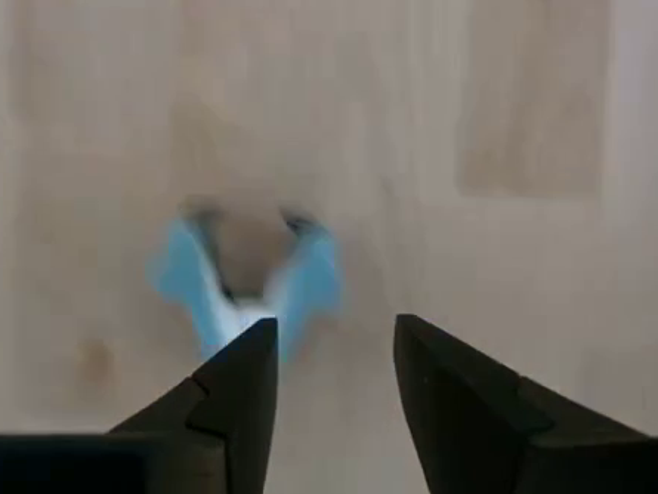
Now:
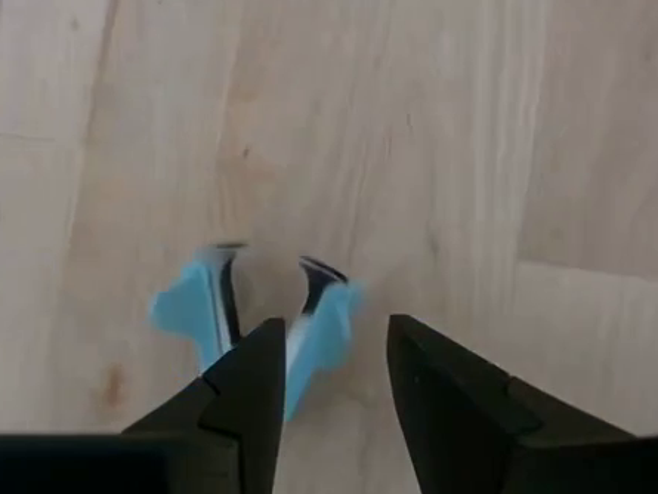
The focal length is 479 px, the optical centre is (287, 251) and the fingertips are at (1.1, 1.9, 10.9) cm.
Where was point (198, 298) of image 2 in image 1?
[189, 261]
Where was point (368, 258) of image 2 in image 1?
[327, 202]
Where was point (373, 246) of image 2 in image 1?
[333, 189]
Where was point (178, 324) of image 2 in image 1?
[172, 287]
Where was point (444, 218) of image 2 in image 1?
[388, 154]
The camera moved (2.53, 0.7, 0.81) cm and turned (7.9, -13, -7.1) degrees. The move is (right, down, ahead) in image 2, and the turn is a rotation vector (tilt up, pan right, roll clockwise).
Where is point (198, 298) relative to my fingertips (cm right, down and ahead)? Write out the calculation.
Match in image 1: (189, 261)
Lens distortion: small
With the camera's turn undone = (189, 261) rotated by (-7.9, 13, 7.1) degrees = (294, 321)
Disparity in x = 294 − 198 = 96 px
Pixels from centre = 294 − 287 = 7 px
Depth = (focal length × move right − pixels from centre × move ahead) ÷ disparity = (479 × 2.53 − 7 × 0.81) ÷ 96 = (1211.87 − 5.67) ÷ 96 = 1206.2 ÷ 96 = 12.6 cm
Right of the camera = (x − centre x) × depth ÷ focal length = (198 − 287) × 12.6 ÷ 479 = -2.3 cm
Down from the camera = (y − centre y) × depth ÷ focal length = (298 − 251) × 12.6 ÷ 479 = 1.2 cm
Offset = (right, down, depth) − fingertips = (-2.3, 1.2, 12.6) − (1.1, 1.9, 10.9) = (-3.4, -0.7, 1.7) cm
Would the fingertips close on that exact spot? no
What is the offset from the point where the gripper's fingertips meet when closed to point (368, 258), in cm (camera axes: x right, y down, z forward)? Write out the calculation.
Match in image 1: (327, 202)
Lens distortion: small
With the camera's turn undone = (327, 202) rotated by (-7.9, 13, 7.1) degrees = (442, 280)
Disparity in x = 442 − 368 = 74 px
Pixels from centre = 442 − 287 = 155 px
Depth = (focal length × move right − pixels from centre × move ahead) ÷ disparity = (479 × 2.53 − 155 × 0.81) ÷ 74 = (1211.87 − 125.55) ÷ 74 = 1086.32 ÷ 74 = 14.7 cm
Right of the camera = (x − centre x) × depth ÷ focal length = (368 − 287) × 14.7 ÷ 479 = 2.5 cm
Down from the camera = (y − centre y) × depth ÷ focal length = (258 − 251) × 14.7 ÷ 479 = 0.2 cm
Offset = (right, down, depth) − fingertips = (2.5, 0.2, 14.7) − (1.1, 1.9, 10.9) = (1.4, -1.7, 3.8) cm
Would the fingertips close on that exact spot? no
